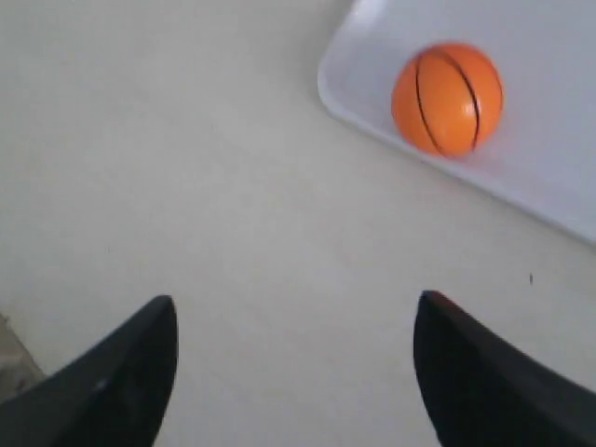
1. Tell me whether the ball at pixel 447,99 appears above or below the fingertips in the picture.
above
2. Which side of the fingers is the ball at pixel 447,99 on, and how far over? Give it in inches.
right: 3.1
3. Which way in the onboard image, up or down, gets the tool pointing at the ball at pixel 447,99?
up
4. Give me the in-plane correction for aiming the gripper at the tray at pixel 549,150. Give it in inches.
right: 5.8 and up: 0.3
